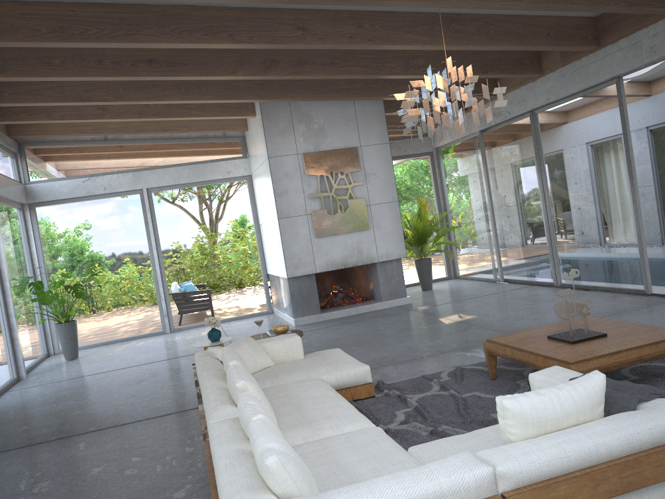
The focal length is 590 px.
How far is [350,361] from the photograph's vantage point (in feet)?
16.4

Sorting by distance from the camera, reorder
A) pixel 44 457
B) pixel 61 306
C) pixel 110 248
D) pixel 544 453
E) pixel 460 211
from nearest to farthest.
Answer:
1. pixel 544 453
2. pixel 44 457
3. pixel 61 306
4. pixel 110 248
5. pixel 460 211

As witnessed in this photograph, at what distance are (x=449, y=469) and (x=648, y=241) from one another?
40.4 feet

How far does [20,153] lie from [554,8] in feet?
28.9

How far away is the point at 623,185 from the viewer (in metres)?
7.49

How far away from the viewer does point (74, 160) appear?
1044cm

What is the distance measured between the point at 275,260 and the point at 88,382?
12.3 feet

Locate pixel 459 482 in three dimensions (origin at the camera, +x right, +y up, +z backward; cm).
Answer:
(45, -82, -206)

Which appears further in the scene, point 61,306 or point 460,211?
point 460,211

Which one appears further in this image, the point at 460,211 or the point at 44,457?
the point at 460,211

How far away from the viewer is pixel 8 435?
17.9 ft

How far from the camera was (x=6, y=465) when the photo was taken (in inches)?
181

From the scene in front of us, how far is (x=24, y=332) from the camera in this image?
9.16 metres

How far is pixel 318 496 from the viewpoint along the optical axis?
2054 mm

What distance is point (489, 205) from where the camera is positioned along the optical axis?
1050 cm

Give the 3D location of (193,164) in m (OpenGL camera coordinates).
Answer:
(-2.60, 1.59, -10.93)

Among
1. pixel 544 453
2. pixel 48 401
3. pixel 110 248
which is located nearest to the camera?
pixel 544 453

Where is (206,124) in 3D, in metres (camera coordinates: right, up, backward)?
(-2.25, 2.22, -10.47)

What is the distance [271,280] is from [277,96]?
3780mm

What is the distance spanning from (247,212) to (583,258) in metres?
5.99

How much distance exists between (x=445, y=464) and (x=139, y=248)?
9.47 m

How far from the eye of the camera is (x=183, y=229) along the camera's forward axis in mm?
10922

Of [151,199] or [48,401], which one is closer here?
[48,401]
